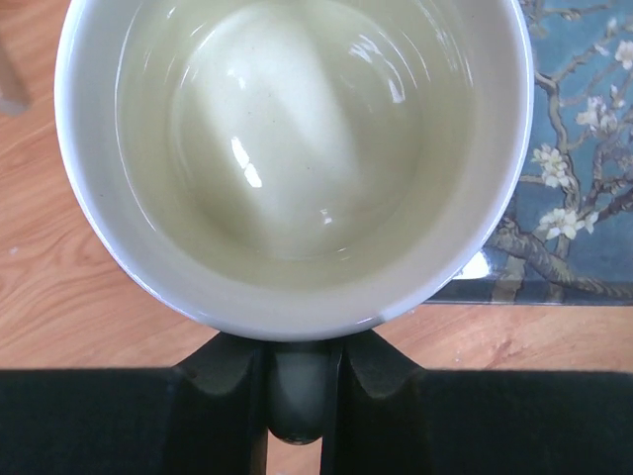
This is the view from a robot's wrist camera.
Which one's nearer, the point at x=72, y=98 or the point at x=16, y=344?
point at x=72, y=98
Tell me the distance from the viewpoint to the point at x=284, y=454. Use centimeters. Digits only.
25.6
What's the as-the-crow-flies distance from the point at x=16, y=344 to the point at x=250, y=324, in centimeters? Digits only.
23.8
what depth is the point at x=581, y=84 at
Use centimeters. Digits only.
24.7
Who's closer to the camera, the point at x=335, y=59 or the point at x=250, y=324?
point at x=250, y=324
